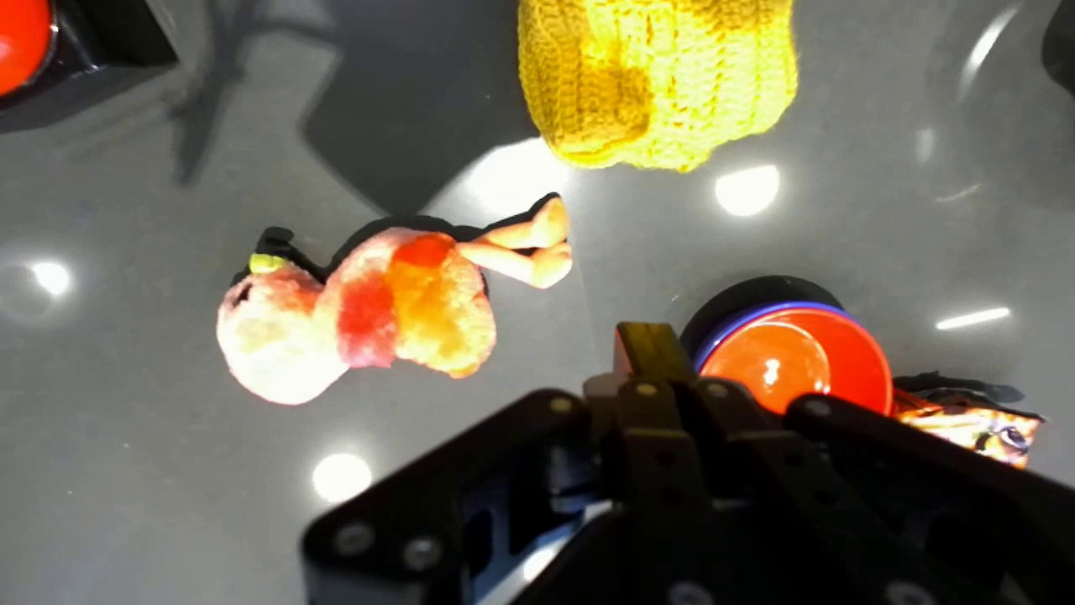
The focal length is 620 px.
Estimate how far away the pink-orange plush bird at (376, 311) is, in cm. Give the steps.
Real span ≈ 21.7 cm
Opposite edges: (219, 342), (564, 276)
Span in the image = √((564 - 219)² + (342 - 276)²) = 351 px
Depth = focal length · real span / span in the image = 620 · 21.7 / 351 = 38.3 cm
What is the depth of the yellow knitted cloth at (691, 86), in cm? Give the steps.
Real span ≈ 16.6 cm
Opposite edges: (522, 86), (796, 86)
Span in the image = 796 - 522 = 274 px
Depth = focal length · real span / span in the image = 620 · 16.6 / 274 = 37.6 cm
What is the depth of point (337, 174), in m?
0.399
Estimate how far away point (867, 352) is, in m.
0.412
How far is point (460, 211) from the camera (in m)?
0.413
